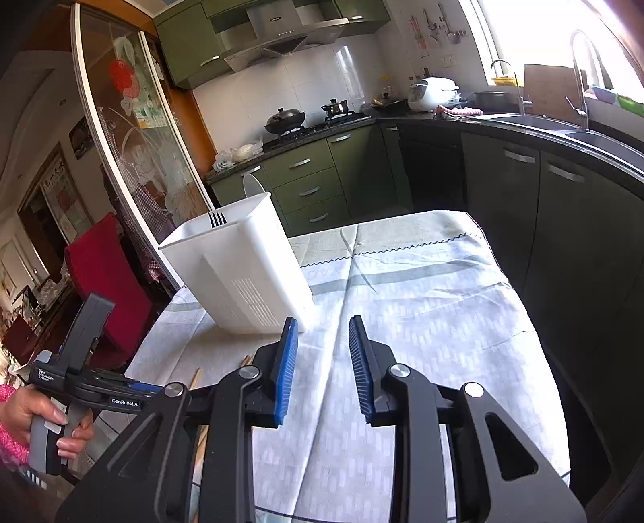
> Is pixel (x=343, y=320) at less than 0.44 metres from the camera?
Yes.
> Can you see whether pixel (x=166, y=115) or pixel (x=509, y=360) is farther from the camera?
Pixel (x=166, y=115).
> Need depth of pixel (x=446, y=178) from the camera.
Around 1.028 metres.
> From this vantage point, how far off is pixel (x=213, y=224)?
Around 0.277 metres.
